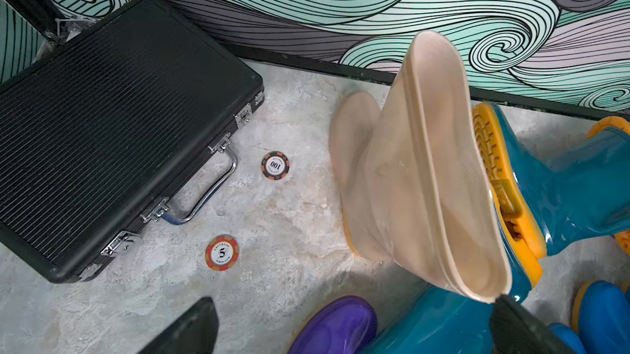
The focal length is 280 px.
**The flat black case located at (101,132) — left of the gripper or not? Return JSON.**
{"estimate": true}

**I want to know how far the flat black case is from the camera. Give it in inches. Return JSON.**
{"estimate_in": 12.9}

